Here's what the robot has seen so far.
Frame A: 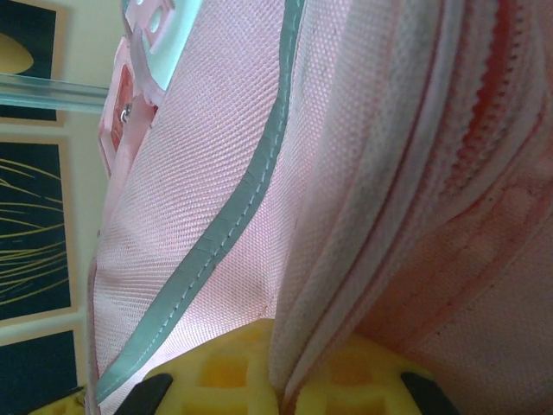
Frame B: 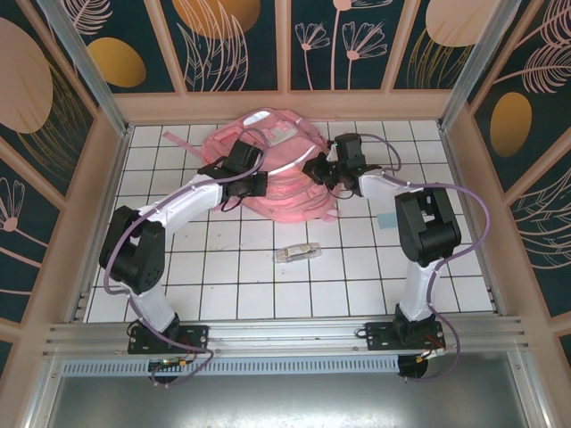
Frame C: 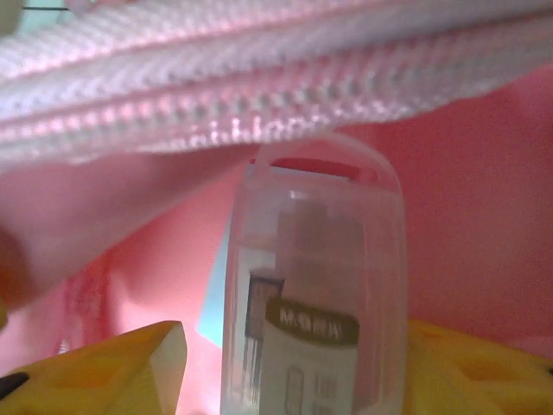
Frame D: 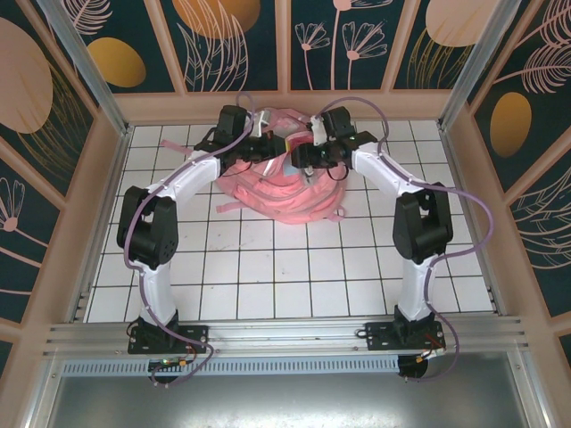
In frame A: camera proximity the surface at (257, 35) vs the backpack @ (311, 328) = the backpack @ (311, 328)
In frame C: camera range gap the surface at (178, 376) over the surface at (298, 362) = 2.2 cm
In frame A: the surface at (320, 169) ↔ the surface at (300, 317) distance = 2.8 cm
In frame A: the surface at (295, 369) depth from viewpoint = 6.2 cm
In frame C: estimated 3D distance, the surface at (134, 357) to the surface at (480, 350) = 7.2 cm
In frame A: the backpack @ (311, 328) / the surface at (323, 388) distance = 1.0 cm
